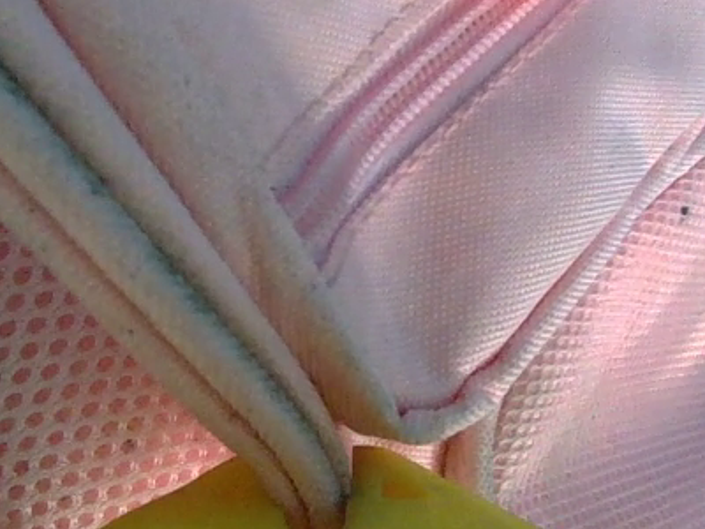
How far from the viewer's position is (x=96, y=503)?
93 mm

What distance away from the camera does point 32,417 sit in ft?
0.288

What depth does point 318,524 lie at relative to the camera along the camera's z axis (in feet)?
0.256

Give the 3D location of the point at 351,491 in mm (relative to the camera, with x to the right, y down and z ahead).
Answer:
(0, 26, 80)

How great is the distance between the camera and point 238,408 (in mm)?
73

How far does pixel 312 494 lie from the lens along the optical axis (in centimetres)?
7.8

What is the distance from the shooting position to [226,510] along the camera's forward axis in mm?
74

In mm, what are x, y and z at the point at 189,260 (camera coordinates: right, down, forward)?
(-17, 0, 70)

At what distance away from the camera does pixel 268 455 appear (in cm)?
7.7

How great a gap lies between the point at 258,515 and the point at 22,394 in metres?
0.037

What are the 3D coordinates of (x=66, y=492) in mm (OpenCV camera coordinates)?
(-39, 31, 91)

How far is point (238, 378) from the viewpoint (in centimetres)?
7.3

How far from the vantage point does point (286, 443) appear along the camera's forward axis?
0.251 feet
